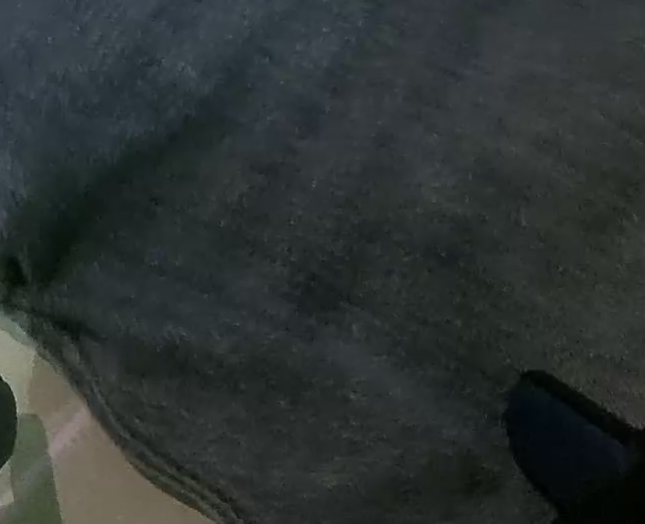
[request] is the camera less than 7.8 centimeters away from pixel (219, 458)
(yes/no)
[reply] No
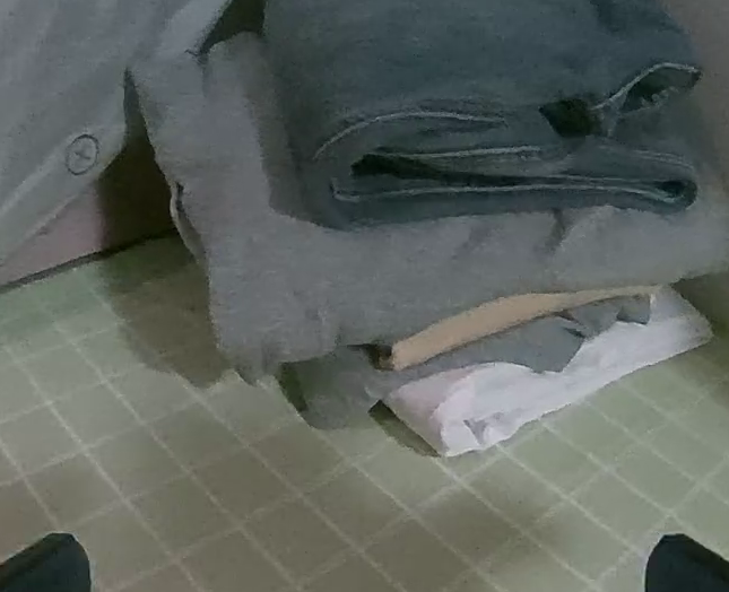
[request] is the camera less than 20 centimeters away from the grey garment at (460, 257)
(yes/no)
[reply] No
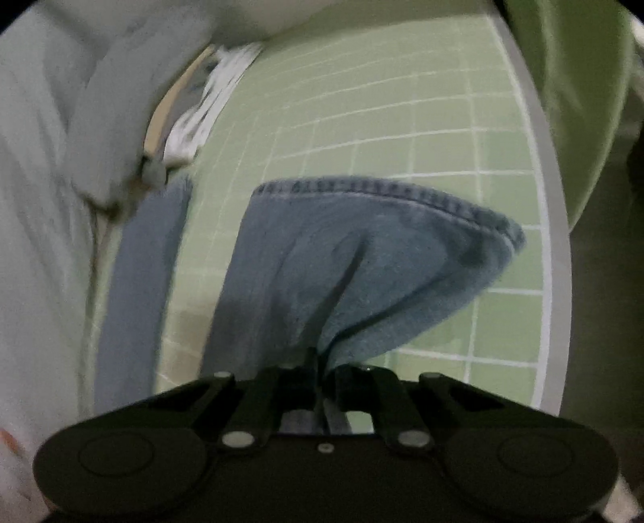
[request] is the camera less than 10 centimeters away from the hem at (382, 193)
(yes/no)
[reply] No
